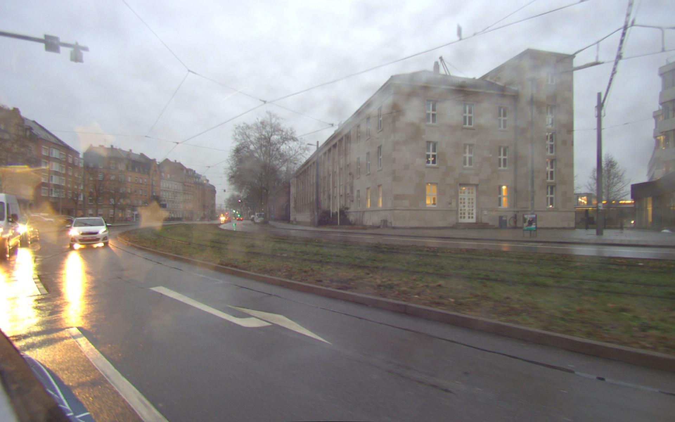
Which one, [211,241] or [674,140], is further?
[674,140]

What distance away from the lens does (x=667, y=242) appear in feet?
49.4

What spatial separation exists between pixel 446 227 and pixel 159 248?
2320cm

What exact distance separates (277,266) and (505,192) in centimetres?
2871

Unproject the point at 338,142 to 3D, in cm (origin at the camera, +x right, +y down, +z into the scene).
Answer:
(79, -882, 4755)

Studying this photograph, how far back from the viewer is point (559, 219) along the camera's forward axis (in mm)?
31280

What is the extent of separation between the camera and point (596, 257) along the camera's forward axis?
11165 millimetres

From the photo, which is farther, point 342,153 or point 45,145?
point 45,145

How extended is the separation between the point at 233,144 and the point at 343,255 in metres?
43.6

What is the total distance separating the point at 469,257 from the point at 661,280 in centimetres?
490

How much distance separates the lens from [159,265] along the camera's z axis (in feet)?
34.1

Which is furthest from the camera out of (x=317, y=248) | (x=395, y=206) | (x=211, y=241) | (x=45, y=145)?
(x=45, y=145)

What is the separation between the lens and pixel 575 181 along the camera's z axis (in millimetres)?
31868

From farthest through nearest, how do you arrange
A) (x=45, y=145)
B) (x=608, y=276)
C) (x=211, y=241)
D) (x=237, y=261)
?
1. (x=45, y=145)
2. (x=211, y=241)
3. (x=237, y=261)
4. (x=608, y=276)

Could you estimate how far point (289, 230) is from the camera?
1406 inches

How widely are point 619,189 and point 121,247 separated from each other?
82.9 metres

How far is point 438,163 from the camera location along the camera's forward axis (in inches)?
1194

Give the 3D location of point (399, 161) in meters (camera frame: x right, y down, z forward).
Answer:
(5.66, -3.96, 29.45)

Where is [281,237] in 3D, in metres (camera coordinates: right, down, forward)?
(-3.30, 1.74, 22.63)

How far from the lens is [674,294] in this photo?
6.01 meters

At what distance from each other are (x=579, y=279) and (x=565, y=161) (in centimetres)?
2945

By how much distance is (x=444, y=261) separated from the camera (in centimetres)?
1051

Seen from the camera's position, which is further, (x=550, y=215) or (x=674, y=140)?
(x=674, y=140)
